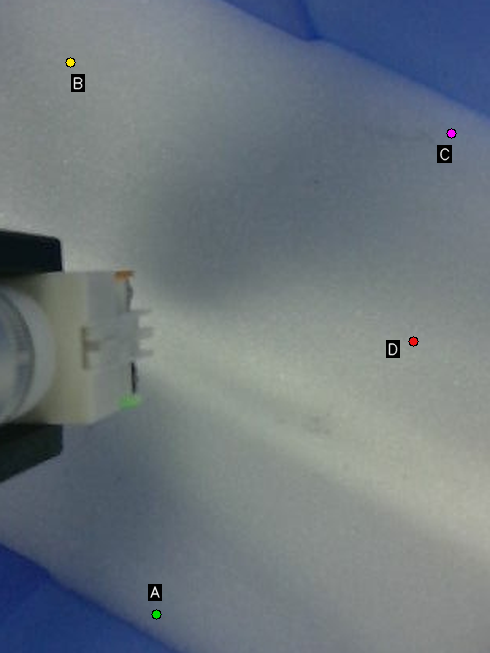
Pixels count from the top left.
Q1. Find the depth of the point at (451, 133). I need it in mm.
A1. 219 mm.

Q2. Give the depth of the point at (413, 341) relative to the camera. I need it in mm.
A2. 228 mm.

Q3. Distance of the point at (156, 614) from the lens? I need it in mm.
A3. 255 mm.

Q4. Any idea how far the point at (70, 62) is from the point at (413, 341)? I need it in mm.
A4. 143 mm.

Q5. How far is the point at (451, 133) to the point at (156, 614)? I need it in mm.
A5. 185 mm.

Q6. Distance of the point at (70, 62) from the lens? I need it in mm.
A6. 240 mm.

